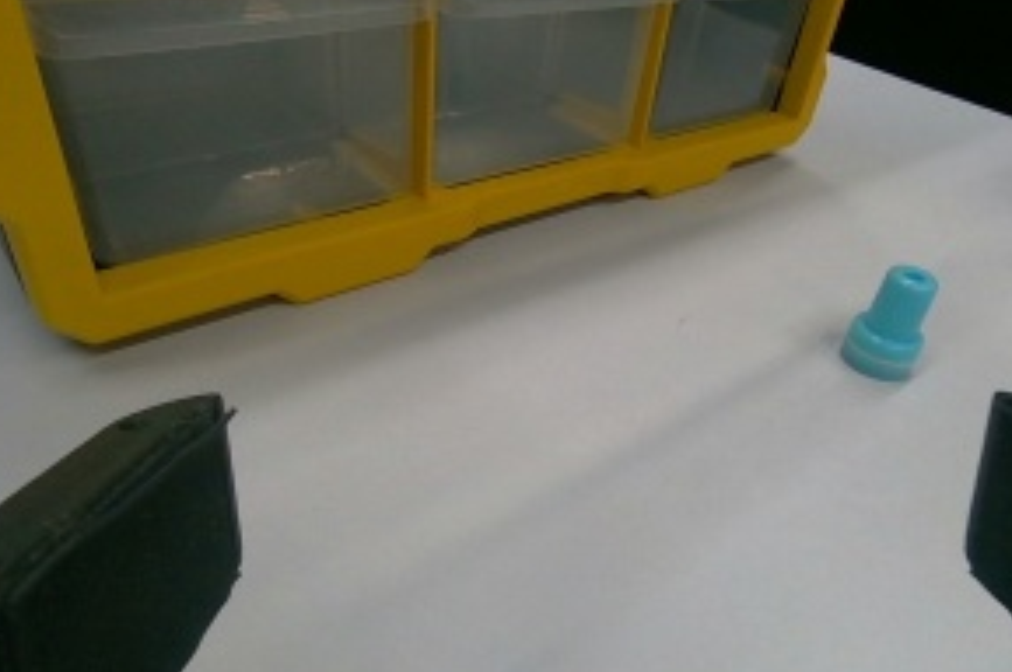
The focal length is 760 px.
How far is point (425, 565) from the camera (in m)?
0.19
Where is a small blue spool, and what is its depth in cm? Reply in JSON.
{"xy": [880, 348], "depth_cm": 27.2}
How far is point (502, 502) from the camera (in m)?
0.21
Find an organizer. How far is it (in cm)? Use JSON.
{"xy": [236, 124], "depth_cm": 23.7}
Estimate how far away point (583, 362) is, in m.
0.27
